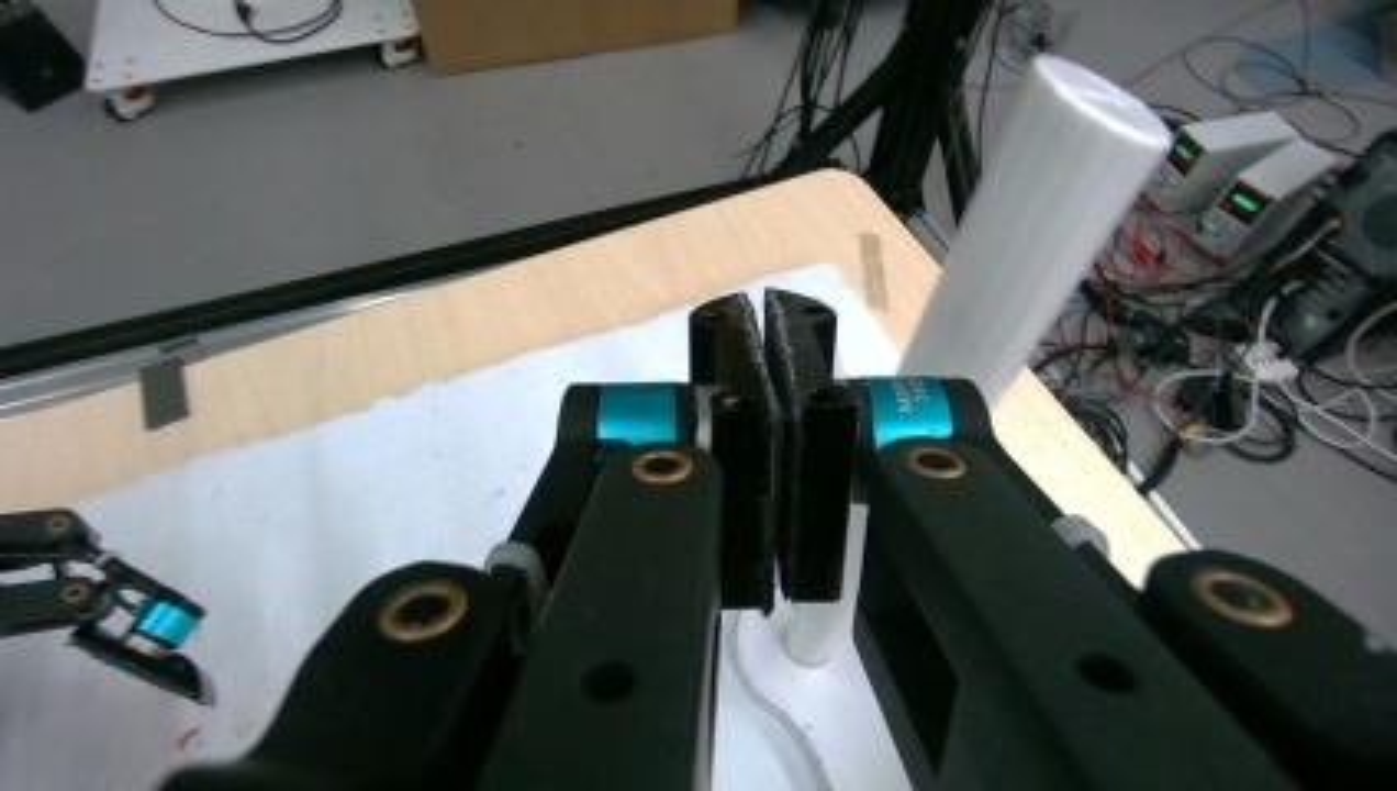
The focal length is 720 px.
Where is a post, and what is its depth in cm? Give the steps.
Pixel: (1039, 212)
Edge pixels: (965, 208), (1088, 262)
Apparent size = √((1088 − 965)² + (262 − 208)²) = 134 px
Physical size ≈ 1.9 cm
Depth = focal length × physical size / apparent size = 720 × 1.9 / 134 = 10.2 cm
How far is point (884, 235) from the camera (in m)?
0.47
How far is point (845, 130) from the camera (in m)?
1.26
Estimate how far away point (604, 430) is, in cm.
9.0
